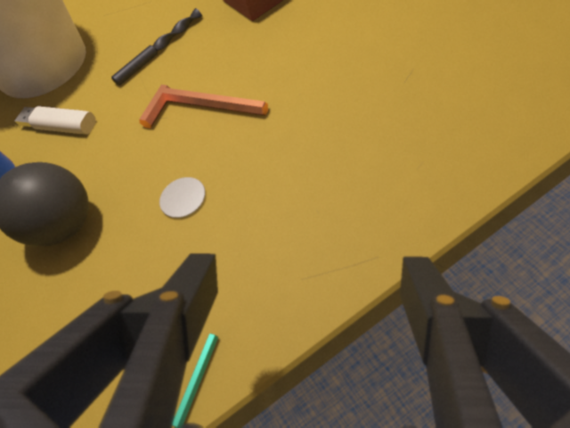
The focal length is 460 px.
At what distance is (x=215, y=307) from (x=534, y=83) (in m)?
0.206

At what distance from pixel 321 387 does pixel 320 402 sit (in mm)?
28

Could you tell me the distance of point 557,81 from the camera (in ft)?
0.780

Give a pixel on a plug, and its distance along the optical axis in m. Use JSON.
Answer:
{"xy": [57, 119], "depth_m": 0.290}

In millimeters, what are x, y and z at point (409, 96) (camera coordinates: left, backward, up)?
(-70, -254, 66)

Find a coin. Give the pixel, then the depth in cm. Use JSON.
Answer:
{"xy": [183, 198], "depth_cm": 24.9}

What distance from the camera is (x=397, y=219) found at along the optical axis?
0.713 feet

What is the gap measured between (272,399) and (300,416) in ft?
2.437

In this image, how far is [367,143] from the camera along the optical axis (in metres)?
0.244

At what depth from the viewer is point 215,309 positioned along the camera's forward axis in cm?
21.5

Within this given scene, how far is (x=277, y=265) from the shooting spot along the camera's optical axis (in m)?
0.219

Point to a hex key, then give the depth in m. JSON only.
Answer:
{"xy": [198, 101], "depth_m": 0.280}

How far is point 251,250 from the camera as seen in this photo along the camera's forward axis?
22.6 cm

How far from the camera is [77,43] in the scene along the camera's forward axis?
323 millimetres

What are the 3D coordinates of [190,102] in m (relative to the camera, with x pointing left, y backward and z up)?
(0.057, -0.282, 0.068)

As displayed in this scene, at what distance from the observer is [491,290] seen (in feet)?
3.026

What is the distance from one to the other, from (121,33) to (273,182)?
186 millimetres

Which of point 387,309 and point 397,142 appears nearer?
point 387,309

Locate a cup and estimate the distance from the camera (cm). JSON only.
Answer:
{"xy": [13, 43], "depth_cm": 28.4}

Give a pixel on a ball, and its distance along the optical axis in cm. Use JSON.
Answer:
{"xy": [39, 204], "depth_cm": 22.2}
